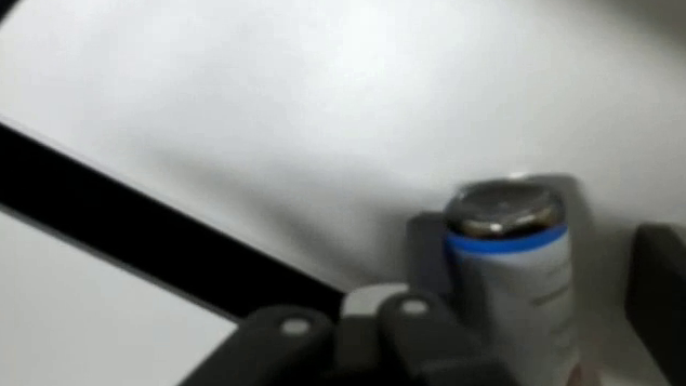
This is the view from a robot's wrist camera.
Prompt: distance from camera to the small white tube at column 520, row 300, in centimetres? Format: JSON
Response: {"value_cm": 15.1}

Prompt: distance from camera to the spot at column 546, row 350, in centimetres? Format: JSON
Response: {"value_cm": 15.5}

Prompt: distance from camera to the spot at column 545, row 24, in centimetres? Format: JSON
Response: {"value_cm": 15.5}

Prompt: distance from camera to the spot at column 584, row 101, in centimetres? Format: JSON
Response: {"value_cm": 15.9}

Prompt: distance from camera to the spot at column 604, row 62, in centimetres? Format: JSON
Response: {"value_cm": 15.6}

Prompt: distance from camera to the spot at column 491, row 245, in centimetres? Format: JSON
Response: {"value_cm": 15.0}

